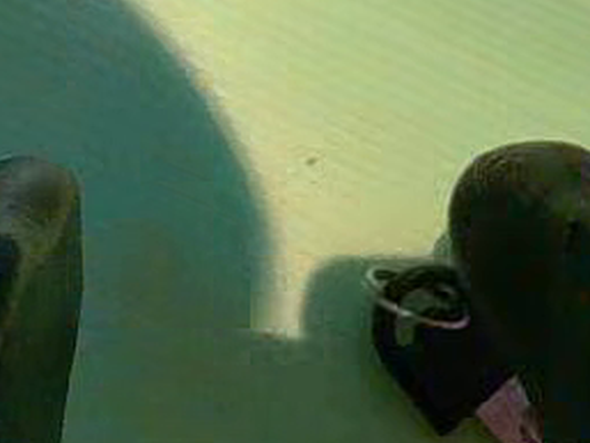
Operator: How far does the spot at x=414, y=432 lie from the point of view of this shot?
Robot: From the viewpoint of this photo, the spot at x=414, y=432 is 12.8 centimeters away.
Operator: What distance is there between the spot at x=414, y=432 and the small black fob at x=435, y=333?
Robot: Straight-line distance, the spot at x=414, y=432 to the small black fob at x=435, y=333: 1.3 centimeters.
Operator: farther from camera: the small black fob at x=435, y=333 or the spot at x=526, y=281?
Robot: Seen from the camera, of the small black fob at x=435, y=333 and the spot at x=526, y=281 the further one is the small black fob at x=435, y=333.
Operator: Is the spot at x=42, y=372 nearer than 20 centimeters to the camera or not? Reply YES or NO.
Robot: YES
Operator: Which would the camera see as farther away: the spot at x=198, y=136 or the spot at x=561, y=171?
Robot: Between the spot at x=198, y=136 and the spot at x=561, y=171, the one lying at greater depth is the spot at x=198, y=136.
